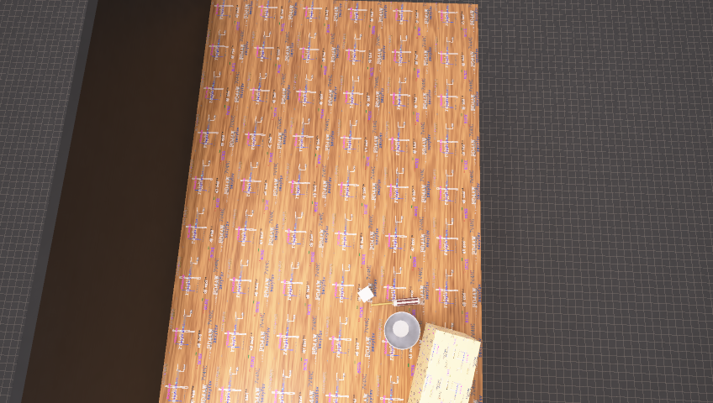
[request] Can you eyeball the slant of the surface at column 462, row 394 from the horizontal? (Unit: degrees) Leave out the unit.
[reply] 0
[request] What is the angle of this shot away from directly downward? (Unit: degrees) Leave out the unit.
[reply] 11
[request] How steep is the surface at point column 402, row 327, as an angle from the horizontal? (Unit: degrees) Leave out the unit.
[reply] 0
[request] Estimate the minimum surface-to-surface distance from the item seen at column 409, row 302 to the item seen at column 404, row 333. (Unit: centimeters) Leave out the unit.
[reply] 2.4
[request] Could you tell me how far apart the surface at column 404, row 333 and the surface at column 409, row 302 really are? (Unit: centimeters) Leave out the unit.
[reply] 8.9
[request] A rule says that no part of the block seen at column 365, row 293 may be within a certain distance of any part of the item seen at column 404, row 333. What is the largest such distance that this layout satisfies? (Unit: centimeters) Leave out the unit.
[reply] 7.0
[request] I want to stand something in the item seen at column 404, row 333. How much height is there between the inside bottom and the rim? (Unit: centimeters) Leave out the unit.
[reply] 4.2
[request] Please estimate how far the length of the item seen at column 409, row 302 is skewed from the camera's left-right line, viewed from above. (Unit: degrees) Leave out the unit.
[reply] 5
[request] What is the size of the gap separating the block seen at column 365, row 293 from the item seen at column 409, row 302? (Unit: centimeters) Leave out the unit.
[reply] 1.5
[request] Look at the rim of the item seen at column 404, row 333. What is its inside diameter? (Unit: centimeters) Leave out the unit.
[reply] 9.6
